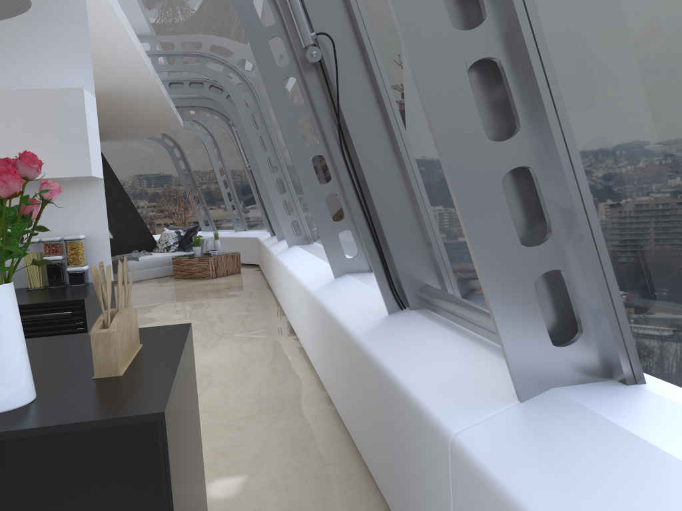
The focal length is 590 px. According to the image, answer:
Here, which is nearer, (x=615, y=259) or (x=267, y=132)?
(x=615, y=259)

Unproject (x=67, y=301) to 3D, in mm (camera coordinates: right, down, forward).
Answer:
(-1419, 240, 3066)

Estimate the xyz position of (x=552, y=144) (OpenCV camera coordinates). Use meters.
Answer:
(0.55, -0.29, 1.53)

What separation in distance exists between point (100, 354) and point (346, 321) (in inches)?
67.8

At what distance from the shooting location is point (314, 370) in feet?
14.8

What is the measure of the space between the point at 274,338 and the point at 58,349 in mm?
3813

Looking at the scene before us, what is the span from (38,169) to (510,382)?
1.39 metres

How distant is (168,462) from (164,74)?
26.7ft

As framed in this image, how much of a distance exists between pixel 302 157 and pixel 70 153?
5.14ft

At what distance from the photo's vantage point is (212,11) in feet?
18.8

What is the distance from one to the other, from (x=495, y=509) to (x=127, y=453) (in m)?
0.96

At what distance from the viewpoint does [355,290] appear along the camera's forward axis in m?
3.79

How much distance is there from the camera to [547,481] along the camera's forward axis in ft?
4.14

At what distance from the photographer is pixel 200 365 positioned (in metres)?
4.88

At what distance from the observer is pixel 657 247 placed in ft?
4.36

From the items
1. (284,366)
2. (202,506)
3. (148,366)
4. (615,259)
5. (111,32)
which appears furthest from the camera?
(111,32)

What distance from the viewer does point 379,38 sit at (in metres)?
2.55

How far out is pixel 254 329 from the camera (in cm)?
616

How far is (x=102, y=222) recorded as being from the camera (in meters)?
3.84

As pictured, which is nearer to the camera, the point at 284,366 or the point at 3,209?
the point at 3,209

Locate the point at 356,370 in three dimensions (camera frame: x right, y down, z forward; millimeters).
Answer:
(74, 548, 2800)

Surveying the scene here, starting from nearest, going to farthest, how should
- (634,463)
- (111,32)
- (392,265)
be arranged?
(634,463)
(392,265)
(111,32)

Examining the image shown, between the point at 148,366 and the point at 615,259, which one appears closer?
the point at 615,259
